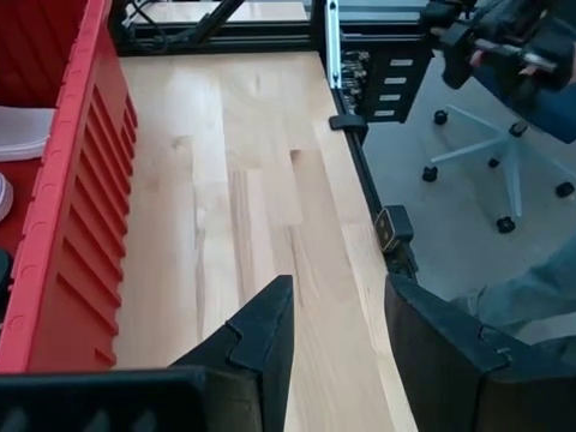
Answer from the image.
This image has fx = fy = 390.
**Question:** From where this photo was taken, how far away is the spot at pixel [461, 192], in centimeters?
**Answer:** 167

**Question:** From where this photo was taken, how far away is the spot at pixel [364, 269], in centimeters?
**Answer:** 48

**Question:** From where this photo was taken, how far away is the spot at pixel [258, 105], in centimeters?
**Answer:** 65

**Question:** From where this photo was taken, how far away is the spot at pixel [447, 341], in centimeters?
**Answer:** 7

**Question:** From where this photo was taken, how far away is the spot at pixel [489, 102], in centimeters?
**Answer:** 202

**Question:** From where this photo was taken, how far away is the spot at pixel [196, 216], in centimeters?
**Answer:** 51

